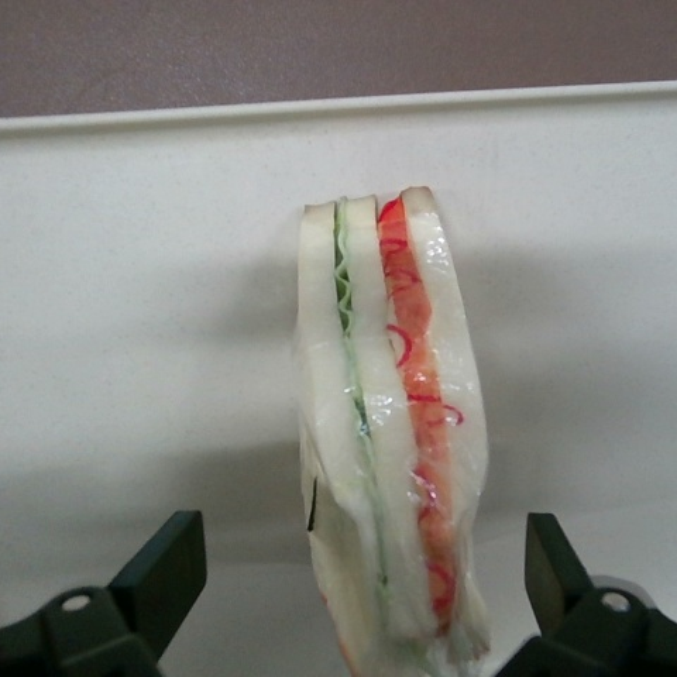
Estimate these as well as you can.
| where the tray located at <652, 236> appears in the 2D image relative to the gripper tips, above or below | above |
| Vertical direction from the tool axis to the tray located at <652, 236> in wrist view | up |
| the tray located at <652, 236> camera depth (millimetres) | 217 |
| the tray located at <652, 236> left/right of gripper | right |
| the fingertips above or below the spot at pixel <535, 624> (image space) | above |
